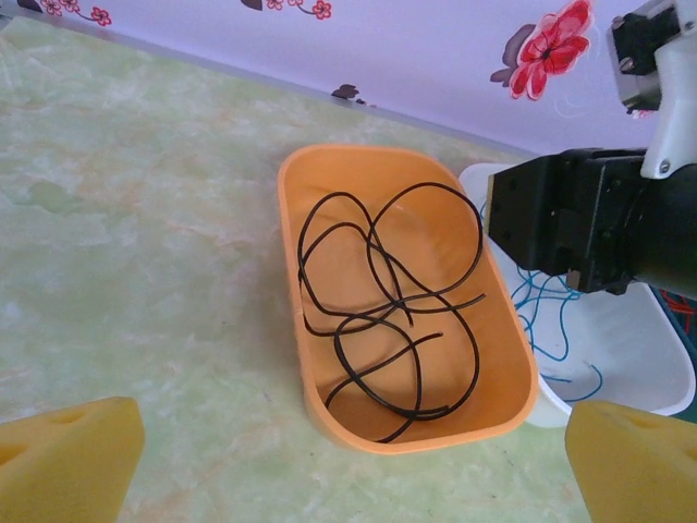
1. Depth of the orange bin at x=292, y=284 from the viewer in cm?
27.9
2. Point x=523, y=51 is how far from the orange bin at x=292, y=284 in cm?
39.9
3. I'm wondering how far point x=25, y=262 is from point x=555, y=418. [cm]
39.7
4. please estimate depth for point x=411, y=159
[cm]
38.4
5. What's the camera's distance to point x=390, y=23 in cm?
46.2
